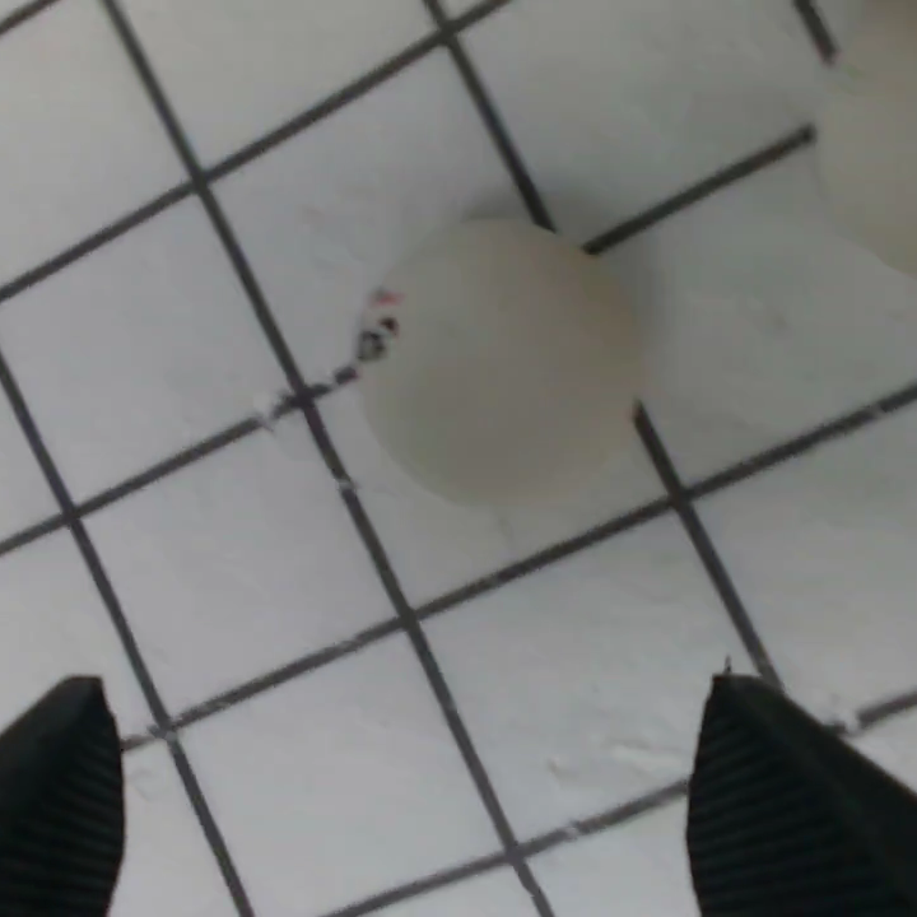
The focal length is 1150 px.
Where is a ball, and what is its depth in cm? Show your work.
Location: (497, 320)
Endpoints: (358, 368), (640, 357)
Span in the image = √((640 − 358)² + (368 − 357)²) = 282 px
True span ≈ 3.8 cm
Depth = focal length × true span ÷ span in the image = 1150 × 3.8 ÷ 282 = 15.5 cm
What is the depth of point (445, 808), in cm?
18.6
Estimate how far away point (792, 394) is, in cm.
17.0
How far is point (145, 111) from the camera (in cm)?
19.1
